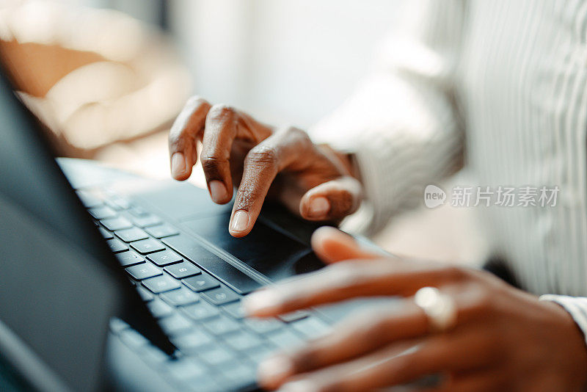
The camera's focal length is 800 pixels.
1. Tell me how long the trackpad is, end to end. Tell me briefly.
Roughly 0.102 m at its longest.
2. How far is the black key seen at (212,263) from me, looking through this camera? Tell me briefly.
0.526 m or so.
